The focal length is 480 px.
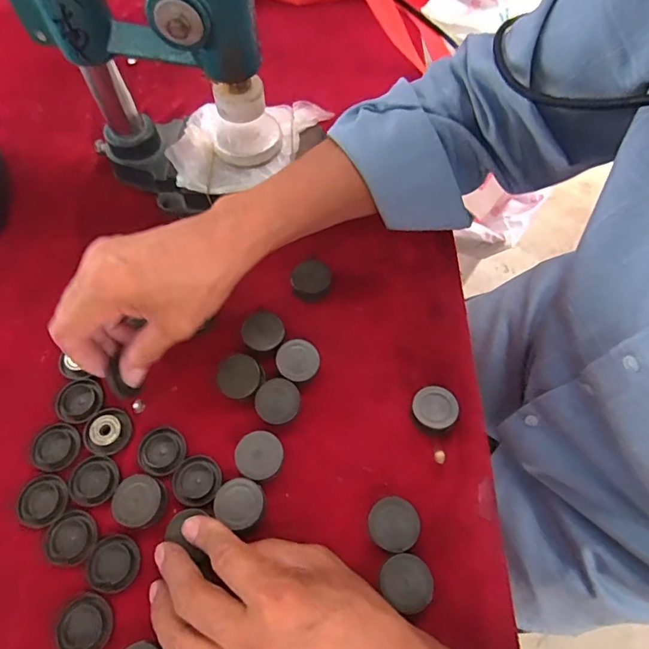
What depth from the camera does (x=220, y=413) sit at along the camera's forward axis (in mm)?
358

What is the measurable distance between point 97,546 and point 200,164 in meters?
0.307

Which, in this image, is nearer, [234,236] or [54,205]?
[234,236]

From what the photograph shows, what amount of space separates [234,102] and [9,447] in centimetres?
30.6

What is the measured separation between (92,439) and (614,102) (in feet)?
1.235

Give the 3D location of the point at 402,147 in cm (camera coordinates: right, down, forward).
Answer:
(5.6, -12.7, 34.2)

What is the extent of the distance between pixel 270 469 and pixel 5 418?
0.677 ft

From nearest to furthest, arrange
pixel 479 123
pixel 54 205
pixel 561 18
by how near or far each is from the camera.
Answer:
pixel 561 18, pixel 479 123, pixel 54 205

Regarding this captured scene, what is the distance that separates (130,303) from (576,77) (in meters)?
0.303

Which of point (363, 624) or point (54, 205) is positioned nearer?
point (363, 624)

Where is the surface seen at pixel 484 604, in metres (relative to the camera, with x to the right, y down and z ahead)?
(0.101, 0.177, 0.301)

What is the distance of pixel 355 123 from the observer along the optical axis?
1.111 feet

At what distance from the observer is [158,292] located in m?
0.288

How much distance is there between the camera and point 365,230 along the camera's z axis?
41.7 centimetres

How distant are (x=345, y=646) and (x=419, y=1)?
0.639 metres

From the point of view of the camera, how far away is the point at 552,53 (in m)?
0.295

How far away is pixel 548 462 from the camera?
0.438 meters

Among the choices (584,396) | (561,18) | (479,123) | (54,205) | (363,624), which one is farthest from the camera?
(54,205)

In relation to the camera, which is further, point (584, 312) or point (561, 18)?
point (584, 312)

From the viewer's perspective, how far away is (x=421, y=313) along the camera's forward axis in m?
0.397

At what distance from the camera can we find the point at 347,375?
37.0 cm

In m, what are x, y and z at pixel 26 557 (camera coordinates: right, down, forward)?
(-0.197, 0.153, 0.313)

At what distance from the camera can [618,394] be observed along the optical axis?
324mm
